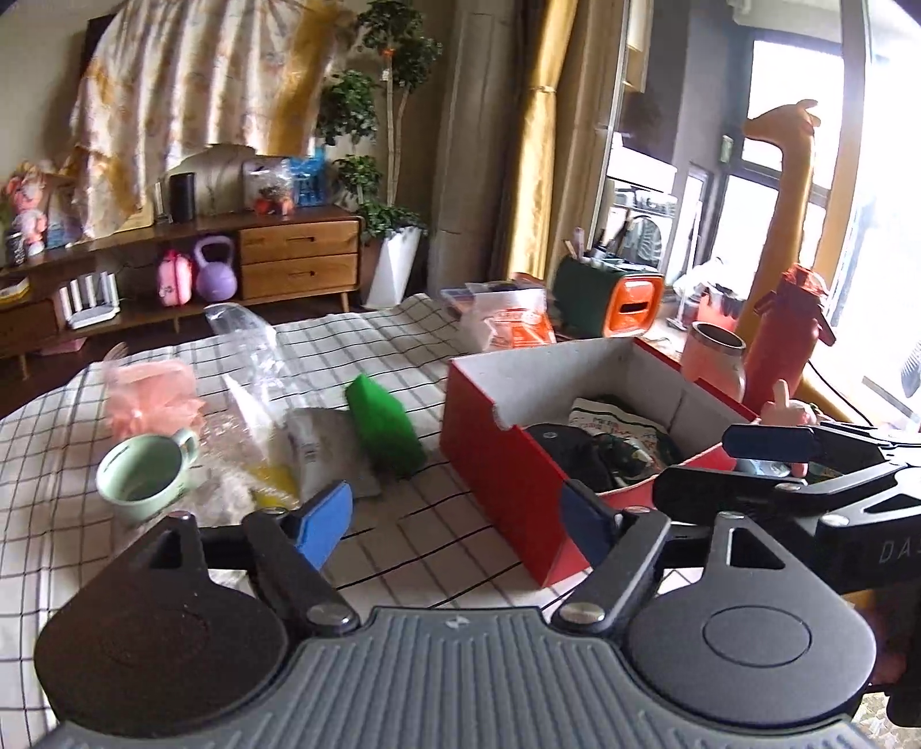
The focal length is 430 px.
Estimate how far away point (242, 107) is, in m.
1.280
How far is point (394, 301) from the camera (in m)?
1.927
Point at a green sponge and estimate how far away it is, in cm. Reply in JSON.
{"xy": [388, 438], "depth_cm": 37.8}
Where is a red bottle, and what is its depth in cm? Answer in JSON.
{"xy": [791, 326], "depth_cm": 47.0}
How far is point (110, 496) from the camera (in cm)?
25.0
